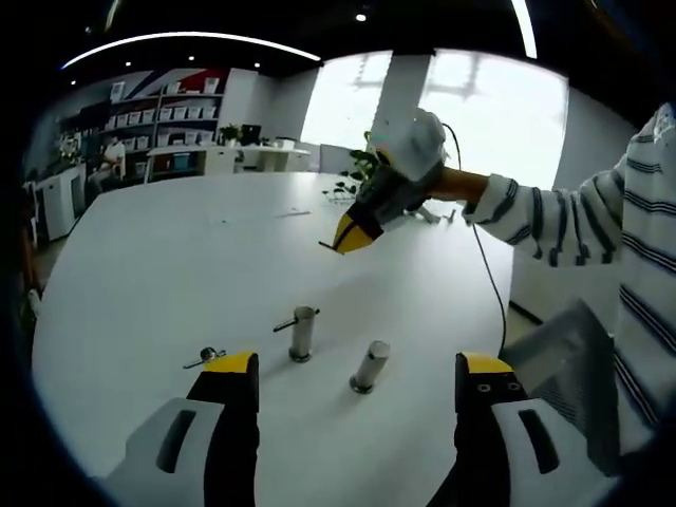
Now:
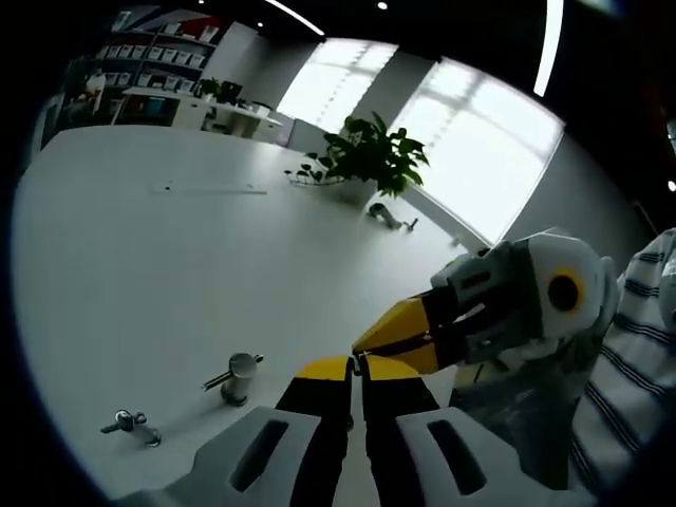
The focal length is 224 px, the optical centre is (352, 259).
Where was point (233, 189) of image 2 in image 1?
[279, 214]
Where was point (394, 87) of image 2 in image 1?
[402, 91]
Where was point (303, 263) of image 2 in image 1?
[352, 259]
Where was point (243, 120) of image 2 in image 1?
[272, 157]
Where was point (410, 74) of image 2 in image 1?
[413, 75]
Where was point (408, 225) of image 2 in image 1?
[447, 217]
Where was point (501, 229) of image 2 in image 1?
hidden
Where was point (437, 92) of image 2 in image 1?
[443, 85]
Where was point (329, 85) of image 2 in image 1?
[341, 105]
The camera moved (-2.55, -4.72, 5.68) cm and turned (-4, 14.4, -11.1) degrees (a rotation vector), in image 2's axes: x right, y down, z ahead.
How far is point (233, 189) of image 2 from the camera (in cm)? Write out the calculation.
Match in image 1: (279, 214)
Lens distortion: too large to triangulate
Depth ≈ 43.8 cm
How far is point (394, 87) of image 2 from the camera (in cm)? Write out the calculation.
Match in image 1: (402, 91)
Lens distortion: too large to triangulate
Depth ≈ 216.3 cm
